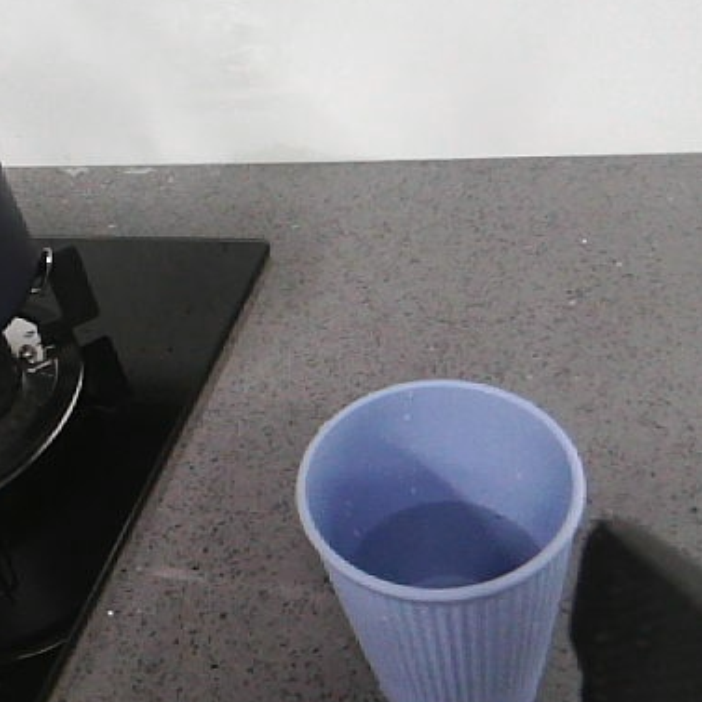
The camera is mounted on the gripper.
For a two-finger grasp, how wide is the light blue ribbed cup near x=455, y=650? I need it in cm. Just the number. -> 7.6
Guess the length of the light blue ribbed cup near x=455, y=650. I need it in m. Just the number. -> 0.111
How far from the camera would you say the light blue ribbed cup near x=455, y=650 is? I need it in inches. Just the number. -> 10.3
